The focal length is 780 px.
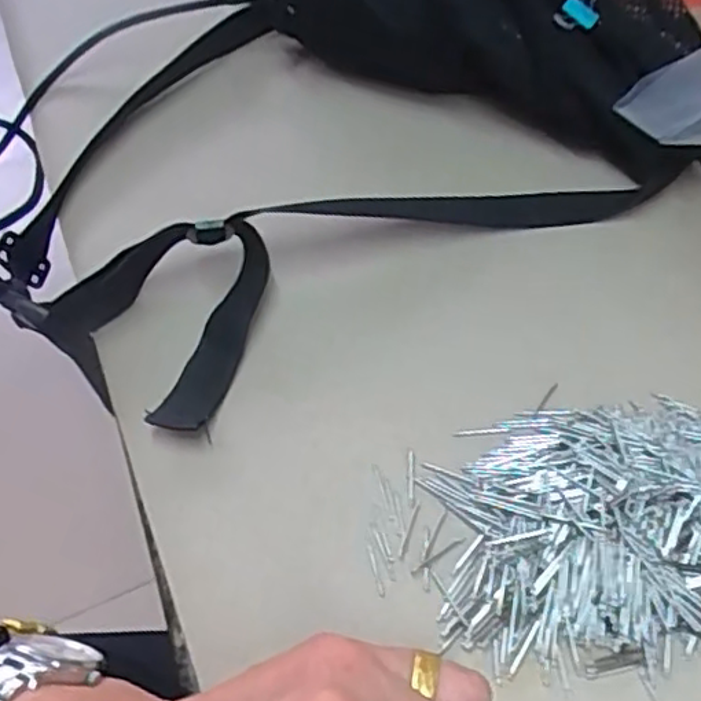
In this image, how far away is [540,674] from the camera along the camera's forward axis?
0.26 meters

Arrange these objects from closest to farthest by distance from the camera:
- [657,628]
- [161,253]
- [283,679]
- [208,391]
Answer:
1. [283,679]
2. [657,628]
3. [208,391]
4. [161,253]

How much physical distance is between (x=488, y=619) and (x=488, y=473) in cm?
5.6

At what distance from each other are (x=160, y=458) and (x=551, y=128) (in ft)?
0.91

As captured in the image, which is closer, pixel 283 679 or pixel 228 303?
pixel 283 679

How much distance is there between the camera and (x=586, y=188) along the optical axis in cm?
40.6

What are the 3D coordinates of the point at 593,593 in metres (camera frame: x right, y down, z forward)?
(0.084, 0.084, 0.271)

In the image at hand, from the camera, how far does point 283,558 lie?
11.59 inches

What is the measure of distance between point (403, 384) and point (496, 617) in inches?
4.28

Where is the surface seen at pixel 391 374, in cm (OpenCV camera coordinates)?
(1.8, 1.1, 35.0)

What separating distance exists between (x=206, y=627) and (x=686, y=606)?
0.17m

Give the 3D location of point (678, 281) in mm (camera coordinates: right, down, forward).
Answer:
(158, -33, 371)

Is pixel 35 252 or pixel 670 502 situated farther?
pixel 35 252

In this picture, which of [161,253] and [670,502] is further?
[161,253]

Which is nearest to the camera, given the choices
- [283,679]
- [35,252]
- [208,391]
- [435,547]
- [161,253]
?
[283,679]

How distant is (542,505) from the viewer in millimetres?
292

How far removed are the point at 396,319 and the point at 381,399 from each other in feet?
0.17

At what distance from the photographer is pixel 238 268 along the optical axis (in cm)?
39.3

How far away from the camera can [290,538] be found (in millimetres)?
298

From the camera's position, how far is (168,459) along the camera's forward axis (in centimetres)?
32.8

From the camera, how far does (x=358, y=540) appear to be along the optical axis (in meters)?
0.29

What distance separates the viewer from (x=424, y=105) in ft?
1.53

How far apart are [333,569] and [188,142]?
0.33 metres
